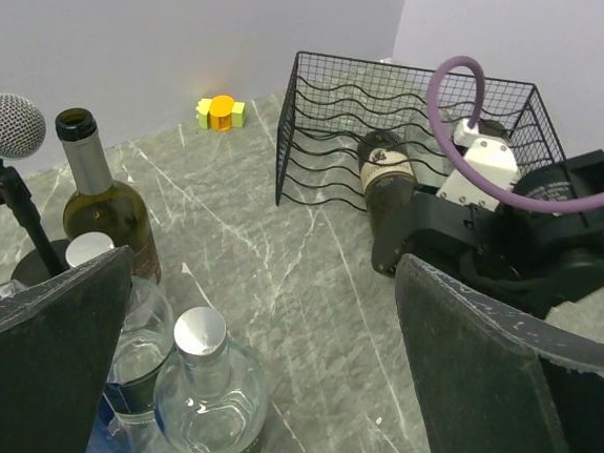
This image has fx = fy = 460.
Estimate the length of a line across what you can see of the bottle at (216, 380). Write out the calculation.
Physical size ≈ 8.4 cm
Edges: (158, 377), (265, 384)
Size in pixels = √((265 − 158)² + (384 − 377)²) = 107 px
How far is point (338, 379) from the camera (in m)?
0.51
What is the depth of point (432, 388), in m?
0.11
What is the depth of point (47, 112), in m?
0.67
